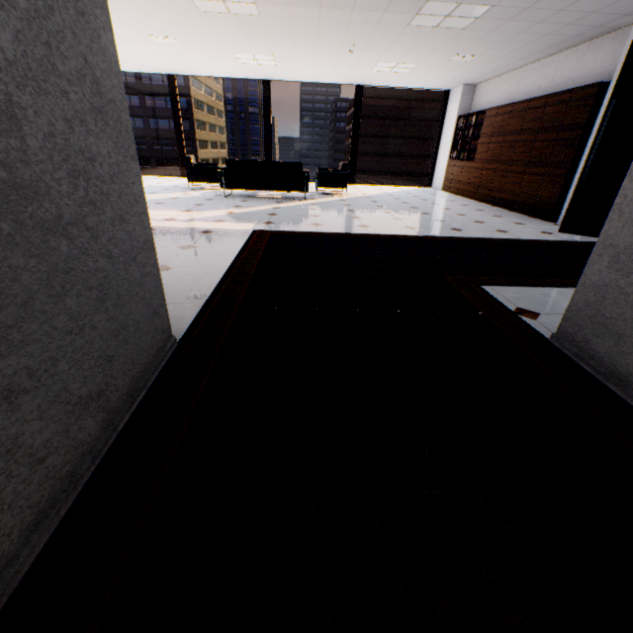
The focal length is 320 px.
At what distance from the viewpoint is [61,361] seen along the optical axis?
950mm

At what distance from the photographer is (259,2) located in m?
4.83

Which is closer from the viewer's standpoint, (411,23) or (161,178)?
(411,23)

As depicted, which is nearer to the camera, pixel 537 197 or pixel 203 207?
pixel 203 207

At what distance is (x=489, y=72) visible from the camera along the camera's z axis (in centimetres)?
813

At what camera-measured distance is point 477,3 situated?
14.9 ft

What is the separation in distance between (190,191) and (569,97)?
26.6ft

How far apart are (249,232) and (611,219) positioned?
3671 mm

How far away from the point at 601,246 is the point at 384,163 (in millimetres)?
68719

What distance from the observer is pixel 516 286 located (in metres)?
2.89

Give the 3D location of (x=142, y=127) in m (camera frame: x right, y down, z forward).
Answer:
(-32.99, -36.00, 60.16)

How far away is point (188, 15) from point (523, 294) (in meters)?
6.93

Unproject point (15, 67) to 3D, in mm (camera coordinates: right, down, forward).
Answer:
(-740, -611, 777)

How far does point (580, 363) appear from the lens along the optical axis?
1.79m

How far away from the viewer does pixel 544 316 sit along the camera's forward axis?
7.75 feet

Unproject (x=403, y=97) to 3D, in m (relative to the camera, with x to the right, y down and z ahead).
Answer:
(15.73, -39.82, 57.53)

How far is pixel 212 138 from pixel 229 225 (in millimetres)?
80378

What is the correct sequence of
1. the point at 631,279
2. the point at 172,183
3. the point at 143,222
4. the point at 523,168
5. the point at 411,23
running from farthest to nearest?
the point at 172,183 → the point at 523,168 → the point at 411,23 → the point at 631,279 → the point at 143,222

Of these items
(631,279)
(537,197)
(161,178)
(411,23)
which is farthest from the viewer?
(161,178)

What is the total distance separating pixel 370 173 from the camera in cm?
6322

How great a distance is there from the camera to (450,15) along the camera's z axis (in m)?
4.97

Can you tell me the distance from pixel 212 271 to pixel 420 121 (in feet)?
230
